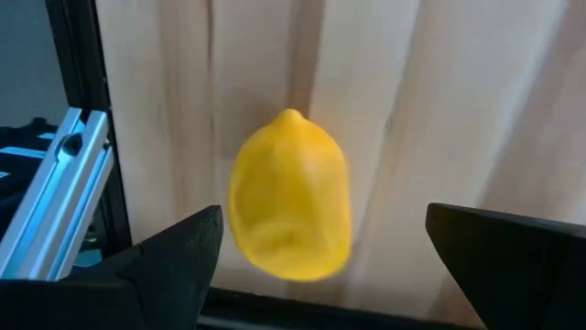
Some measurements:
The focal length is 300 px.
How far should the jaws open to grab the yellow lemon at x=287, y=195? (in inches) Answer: About 1.9 in.
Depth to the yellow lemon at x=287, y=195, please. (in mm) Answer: About 111 mm.
